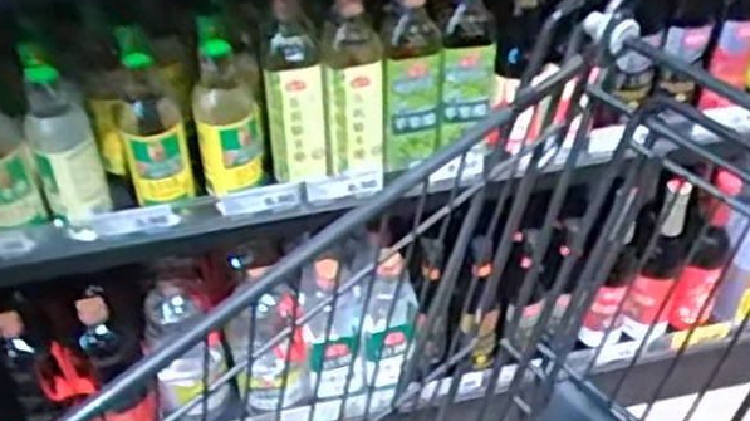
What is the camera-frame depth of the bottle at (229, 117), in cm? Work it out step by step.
Opposite edges: (208, 16), (241, 191)
Real span across the view ≈ 19.2 cm
Span in pixels = √((241 − 208)² + (191 − 16)²) = 178 px
Focal length ≈ 900 px
Depth = focal length × real span / span in pixels = 900 × 19.2 / 178 = 97.1 cm
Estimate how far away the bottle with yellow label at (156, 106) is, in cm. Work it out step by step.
Opposite edges: (135, 26), (166, 204)
Real span across the view ≈ 18.8 cm
Span in pixels = √((166 − 135)² + (204 − 26)²) = 181 px
Depth = focal length × real span / span in pixels = 900 × 18.8 / 181 = 93.5 cm
